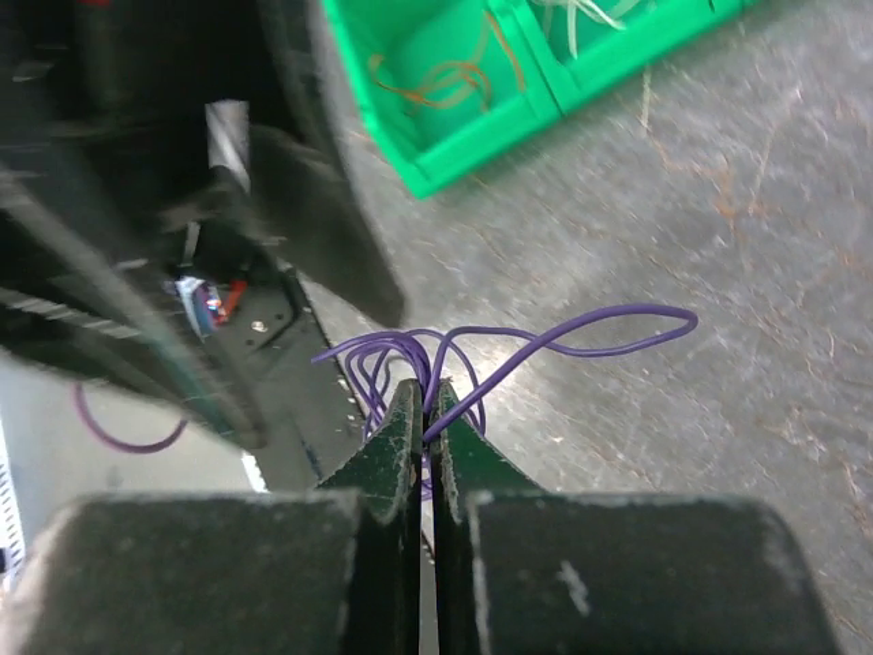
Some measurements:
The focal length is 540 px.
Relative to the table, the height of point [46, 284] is thirty centimetres.
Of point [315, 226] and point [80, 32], point [315, 226] is lower.
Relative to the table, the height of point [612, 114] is zero centimetres.
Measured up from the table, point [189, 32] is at twenty-eight centimetres.
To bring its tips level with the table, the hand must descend twenty-four centimetres.
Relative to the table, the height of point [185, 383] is twenty-eight centimetres.
